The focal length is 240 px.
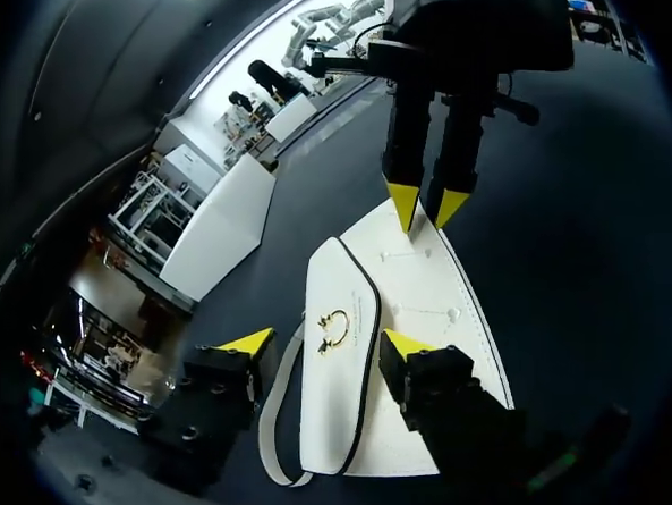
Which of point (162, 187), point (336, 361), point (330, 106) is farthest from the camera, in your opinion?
point (162, 187)

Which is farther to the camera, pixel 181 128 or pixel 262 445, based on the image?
pixel 181 128

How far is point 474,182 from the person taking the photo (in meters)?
0.135

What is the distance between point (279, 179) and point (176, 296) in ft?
10.591

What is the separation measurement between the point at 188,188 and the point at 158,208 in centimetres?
98.6

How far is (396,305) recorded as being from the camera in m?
0.150

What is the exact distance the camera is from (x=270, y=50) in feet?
12.005

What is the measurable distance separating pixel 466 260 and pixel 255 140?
587.4cm

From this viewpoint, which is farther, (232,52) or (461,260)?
(232,52)

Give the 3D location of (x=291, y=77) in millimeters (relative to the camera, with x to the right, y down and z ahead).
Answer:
(-904, -3712, 4058)

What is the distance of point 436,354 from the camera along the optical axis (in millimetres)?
79

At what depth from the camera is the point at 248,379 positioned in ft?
0.250

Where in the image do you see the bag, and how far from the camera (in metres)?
(441,308), 0.125 metres

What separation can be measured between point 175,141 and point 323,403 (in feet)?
20.075

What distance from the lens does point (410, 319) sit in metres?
0.137

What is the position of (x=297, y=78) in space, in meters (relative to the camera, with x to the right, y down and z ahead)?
(-0.798, -3.752, 4.160)

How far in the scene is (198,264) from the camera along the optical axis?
53.2cm

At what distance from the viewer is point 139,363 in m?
2.501
